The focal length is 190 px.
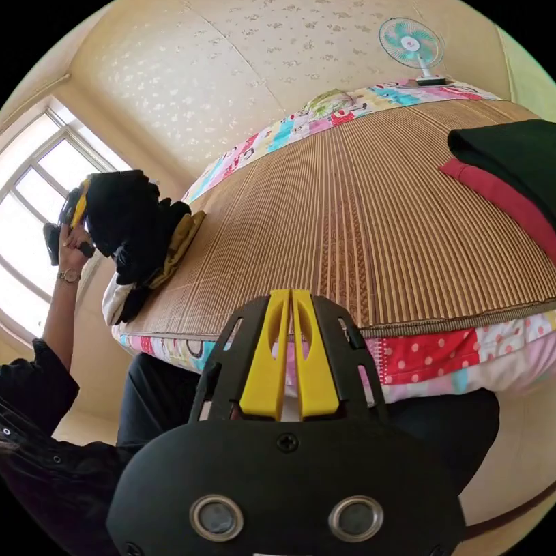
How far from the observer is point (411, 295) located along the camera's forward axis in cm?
15.7

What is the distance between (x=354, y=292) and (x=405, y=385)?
0.351ft

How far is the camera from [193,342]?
289mm

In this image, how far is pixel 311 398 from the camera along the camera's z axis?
2.27 inches

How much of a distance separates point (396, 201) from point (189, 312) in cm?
39.8

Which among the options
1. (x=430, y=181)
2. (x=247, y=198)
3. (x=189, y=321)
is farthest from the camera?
(x=247, y=198)

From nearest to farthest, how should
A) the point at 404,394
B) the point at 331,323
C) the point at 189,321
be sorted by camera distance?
the point at 331,323 → the point at 404,394 → the point at 189,321

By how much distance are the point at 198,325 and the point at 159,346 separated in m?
0.159

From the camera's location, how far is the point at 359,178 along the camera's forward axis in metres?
0.300

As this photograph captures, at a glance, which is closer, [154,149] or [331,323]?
[331,323]

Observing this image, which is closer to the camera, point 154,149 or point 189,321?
point 189,321

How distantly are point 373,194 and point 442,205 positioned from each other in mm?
105

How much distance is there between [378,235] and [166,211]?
0.597 metres

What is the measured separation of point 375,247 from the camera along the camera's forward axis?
0.209 m

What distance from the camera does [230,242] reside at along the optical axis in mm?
409

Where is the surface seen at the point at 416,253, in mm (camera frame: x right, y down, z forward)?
(150, -30, 176)

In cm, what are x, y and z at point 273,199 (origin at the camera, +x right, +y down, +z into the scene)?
(-1.0, -17.5, 41.3)

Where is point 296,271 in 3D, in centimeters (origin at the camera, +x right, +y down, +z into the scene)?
(2.5, -0.8, 25.7)

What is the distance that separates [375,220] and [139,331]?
0.658 metres

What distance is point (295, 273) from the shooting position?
0.256 metres

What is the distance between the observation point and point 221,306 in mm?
306

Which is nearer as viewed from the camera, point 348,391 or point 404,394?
point 348,391

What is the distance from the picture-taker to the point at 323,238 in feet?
0.865
